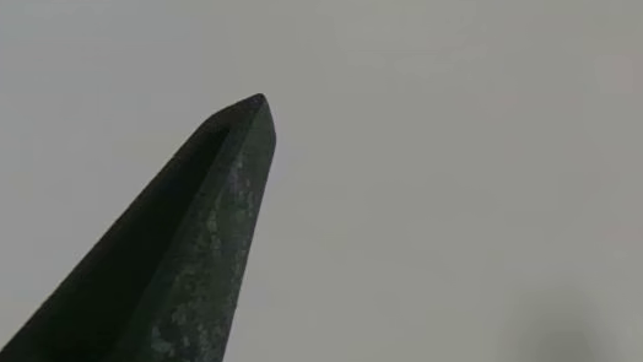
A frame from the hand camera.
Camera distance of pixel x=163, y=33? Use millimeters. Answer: Somewhere near 311 mm.
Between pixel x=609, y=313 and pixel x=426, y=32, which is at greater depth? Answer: Pixel x=426, y=32 is further away.
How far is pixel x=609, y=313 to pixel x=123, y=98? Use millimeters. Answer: 178 mm or so.
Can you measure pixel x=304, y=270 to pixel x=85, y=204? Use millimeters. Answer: My estimate is 74 mm.
